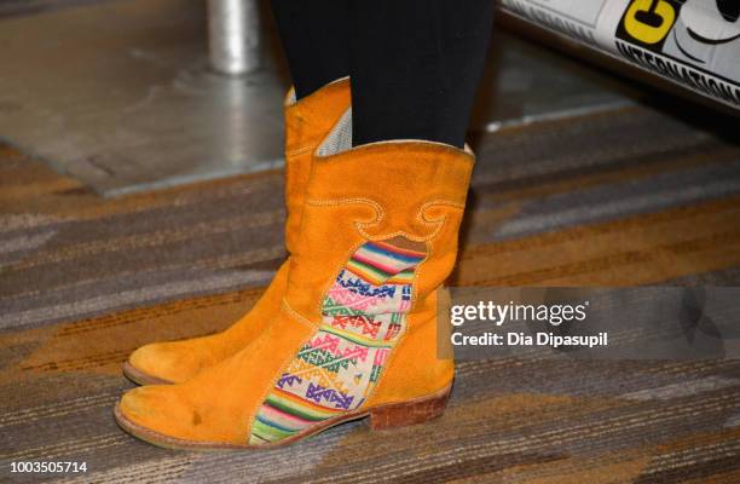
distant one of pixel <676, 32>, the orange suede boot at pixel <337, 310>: Pixel <676, 32>
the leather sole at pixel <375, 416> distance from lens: 1.40 metres
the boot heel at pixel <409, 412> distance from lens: 1.41 metres
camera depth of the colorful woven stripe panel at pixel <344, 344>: 1.34 metres
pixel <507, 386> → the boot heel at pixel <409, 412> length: 0.12 metres
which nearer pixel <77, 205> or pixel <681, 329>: Pixel <681, 329>
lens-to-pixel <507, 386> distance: 1.49 metres
